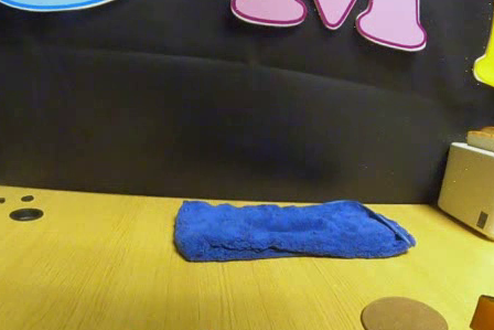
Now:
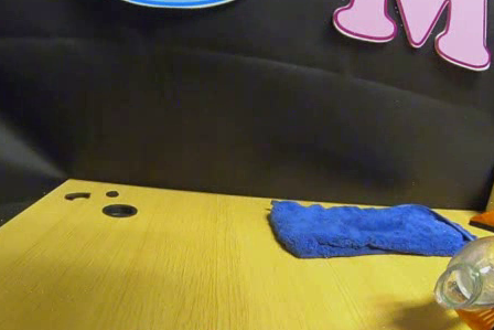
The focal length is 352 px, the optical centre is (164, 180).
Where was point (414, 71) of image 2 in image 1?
[332, 55]
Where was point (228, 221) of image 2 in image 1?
[132, 223]
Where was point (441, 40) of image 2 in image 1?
[363, 20]
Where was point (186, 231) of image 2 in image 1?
[81, 234]
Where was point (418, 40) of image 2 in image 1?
[334, 21]
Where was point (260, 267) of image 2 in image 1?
[141, 272]
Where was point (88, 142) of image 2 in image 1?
[4, 148]
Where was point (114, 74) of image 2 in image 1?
[16, 80]
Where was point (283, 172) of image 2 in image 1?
[203, 171]
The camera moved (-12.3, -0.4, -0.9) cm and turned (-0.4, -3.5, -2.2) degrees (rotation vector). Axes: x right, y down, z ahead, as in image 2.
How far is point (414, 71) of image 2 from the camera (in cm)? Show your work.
In image 1: (332, 55)
Lens distortion: too large to triangulate
Depth by eye: about 46.7 cm
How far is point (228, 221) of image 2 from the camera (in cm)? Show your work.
In image 1: (132, 223)
Lens distortion: too large to triangulate
Depth by eye: about 53.7 cm
